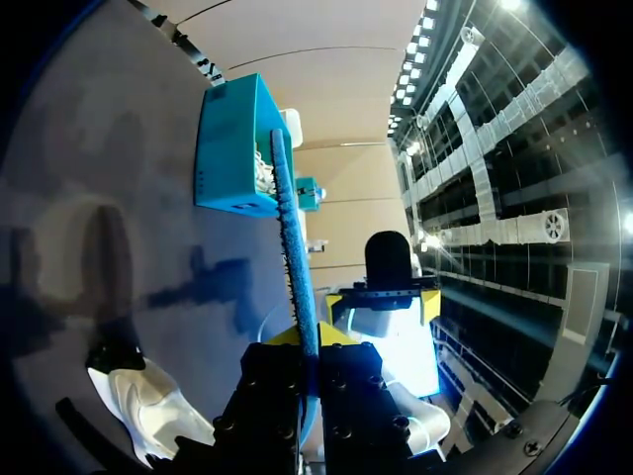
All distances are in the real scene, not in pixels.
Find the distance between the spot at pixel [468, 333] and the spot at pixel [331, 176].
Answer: Approximately 5.82 meters.
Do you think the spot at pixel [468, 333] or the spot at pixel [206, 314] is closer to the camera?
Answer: Going with the spot at pixel [206, 314].
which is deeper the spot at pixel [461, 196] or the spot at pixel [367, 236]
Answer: The spot at pixel [461, 196] is deeper.
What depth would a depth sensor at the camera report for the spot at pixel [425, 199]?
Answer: 6.46 meters, roughly.
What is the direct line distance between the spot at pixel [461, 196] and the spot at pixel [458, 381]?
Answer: Around 5.65 meters.
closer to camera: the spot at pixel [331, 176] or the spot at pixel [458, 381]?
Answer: I'd say the spot at pixel [331, 176].
